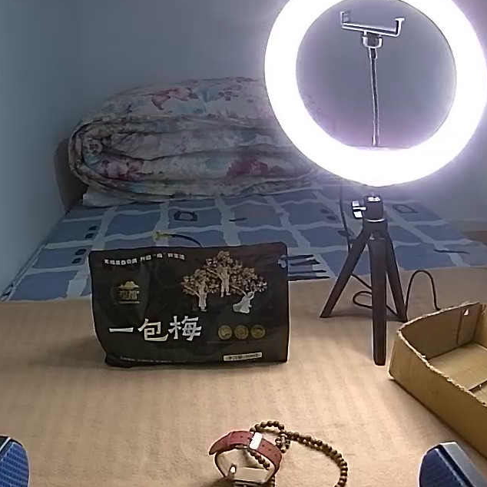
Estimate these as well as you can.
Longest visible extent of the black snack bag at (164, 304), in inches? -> Estimated 9.2 inches.
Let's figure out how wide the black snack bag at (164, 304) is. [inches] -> Best guess: 5.5 inches.
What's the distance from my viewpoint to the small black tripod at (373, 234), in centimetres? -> Depth: 55.6 centimetres.
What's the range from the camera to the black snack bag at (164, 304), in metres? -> Looks like 0.555 metres.
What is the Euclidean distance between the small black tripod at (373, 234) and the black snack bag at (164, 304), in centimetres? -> That's roughly 26.8 centimetres.
